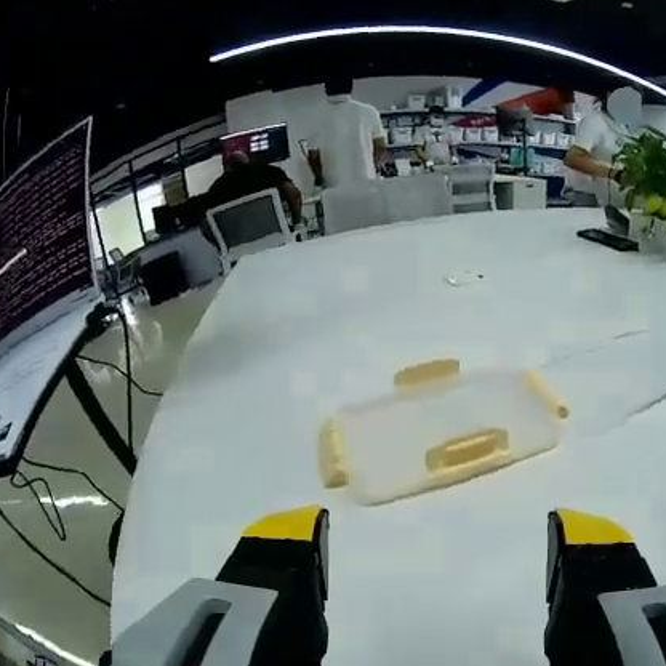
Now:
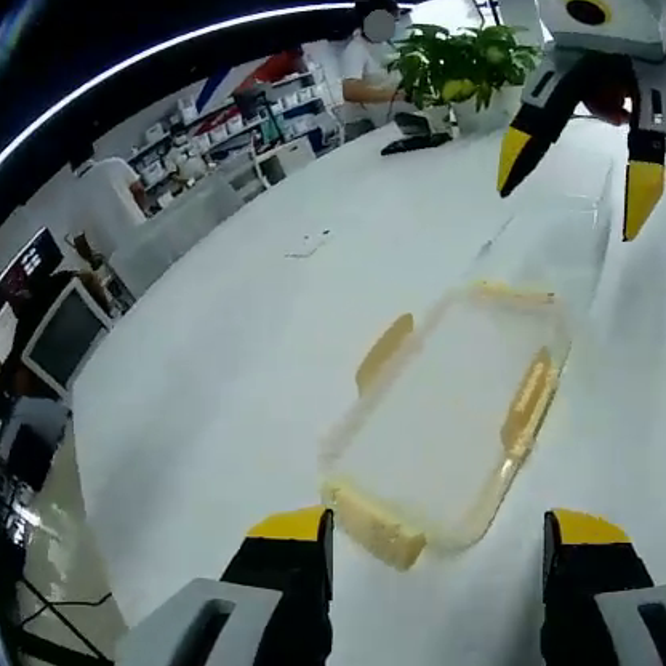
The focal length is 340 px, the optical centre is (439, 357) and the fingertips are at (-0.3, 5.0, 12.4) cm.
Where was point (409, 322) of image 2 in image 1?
[455, 366]
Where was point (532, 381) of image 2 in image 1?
[476, 440]
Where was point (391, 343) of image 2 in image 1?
[433, 371]
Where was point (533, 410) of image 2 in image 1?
[468, 460]
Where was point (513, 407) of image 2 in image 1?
[446, 445]
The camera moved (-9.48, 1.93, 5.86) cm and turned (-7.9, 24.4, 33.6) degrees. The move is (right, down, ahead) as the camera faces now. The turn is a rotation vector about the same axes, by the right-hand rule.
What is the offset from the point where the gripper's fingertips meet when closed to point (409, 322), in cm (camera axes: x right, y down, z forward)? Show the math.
Same point in image 1: (455, 366)
Lens distortion: small
Corrected for the turn = (455, 366) rotated by (7.9, -24.4, -33.6) degrees = (300, 353)
Shift in x = 300 - 409 = -109 px
Pixels from centre = 300 - 439 = -139 px
Depth = (focal length × move right - pixels from centre × move ahead) / shift = (340 × (-9.48) - (-139) × 5.86) / (-109) = (-3223.2 - (-814.54)) / (-109) = -2408.66 / (-109) = 22.1 cm
Right of the camera = (x - centre x) × depth / focal length = (409 - 439) × 22.1 / 340 = -1.9 cm
Down from the camera = (y - centre y) × depth / focal length = (322 - 357) × 22.1 / 340 = -2.3 cm
From the fingertips = (right, down, depth) - fingertips = (-1.9, -2.3, 22.1) - (-0.3, 5.0, 12.4) = (-1.6, -7.3, 9.7) cm
Would closing now pinch that exact spot? no
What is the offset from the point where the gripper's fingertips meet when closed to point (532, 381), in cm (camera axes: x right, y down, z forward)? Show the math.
Same point in image 1: (476, 440)
Lens distortion: small
Corrected for the turn = (476, 440) rotated by (7.9, -24.4, -33.6) degrees = (364, 403)
Shift in x = 364 - 532 = -168 px
Pixels from centre = 364 - 439 = -75 px
Depth = (focal length × move right - pixels from centre × move ahead) / shift = (340 × (-9.48) - (-75) × 5.86) / (-168) = (-3223.2 - (-439.5)) / (-168) = -2783.7 / (-168) = 16.6 cm
Right of the camera = (x - centre x) × depth / focal length = (532 - 439) × 16.6 / 340 = 4.5 cm
Down from the camera = (y - centre y) × depth / focal length = (381 - 357) × 16.6 / 340 = 1.2 cm
From the fingertips = (right, down, depth) - fingertips = (4.5, 1.2, 16.6) - (-0.3, 5.0, 12.4) = (4.8, -3.8, 4.2) cm
Would closing now pinch that exact spot? no
